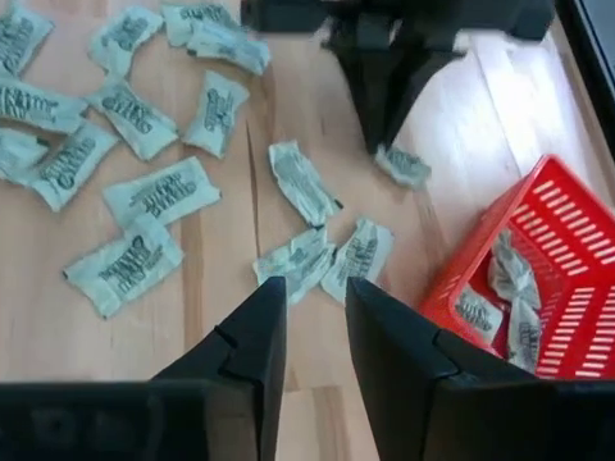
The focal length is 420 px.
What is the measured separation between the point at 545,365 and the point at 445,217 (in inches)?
4.62

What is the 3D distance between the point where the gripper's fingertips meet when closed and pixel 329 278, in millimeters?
146

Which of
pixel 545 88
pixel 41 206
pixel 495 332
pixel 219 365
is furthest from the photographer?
pixel 545 88

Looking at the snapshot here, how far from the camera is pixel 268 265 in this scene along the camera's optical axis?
9.52 inches

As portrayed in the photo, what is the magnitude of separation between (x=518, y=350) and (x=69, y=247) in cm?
27.4

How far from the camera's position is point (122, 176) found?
0.230 meters

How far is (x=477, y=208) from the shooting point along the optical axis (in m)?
0.323

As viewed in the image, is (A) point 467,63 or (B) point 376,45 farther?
(A) point 467,63

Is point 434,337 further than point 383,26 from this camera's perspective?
No

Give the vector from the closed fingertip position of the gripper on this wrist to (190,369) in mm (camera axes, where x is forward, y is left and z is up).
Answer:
(-49, 22, -2)

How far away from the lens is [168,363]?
0.208 metres

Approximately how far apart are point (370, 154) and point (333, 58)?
0.085 m

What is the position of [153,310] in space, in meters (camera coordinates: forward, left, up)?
(0.214, 0.081, -0.042)

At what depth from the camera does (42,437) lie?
0.035 meters

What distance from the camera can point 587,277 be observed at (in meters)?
0.317

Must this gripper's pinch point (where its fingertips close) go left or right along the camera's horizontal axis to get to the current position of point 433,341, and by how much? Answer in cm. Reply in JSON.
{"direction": "right", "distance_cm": 1.7}

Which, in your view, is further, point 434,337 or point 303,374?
point 303,374

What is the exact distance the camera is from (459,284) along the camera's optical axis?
220 millimetres

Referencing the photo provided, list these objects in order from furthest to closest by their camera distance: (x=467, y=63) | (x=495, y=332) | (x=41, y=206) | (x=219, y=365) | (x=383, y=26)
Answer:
(x=467, y=63) > (x=495, y=332) > (x=383, y=26) > (x=41, y=206) > (x=219, y=365)

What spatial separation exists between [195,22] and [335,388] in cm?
24.7

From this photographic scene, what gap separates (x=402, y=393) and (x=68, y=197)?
0.657 ft

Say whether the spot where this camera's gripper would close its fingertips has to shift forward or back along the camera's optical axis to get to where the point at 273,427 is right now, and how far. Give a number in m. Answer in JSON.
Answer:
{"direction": "back", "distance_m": 0.028}

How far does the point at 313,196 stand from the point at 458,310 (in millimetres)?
113

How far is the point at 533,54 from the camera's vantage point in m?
0.419

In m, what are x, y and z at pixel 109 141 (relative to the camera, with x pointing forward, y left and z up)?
(0.225, 0.110, 0.050)

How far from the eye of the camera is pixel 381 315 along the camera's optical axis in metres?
0.083

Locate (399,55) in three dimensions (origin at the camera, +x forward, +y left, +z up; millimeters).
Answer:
(255, -55, 106)
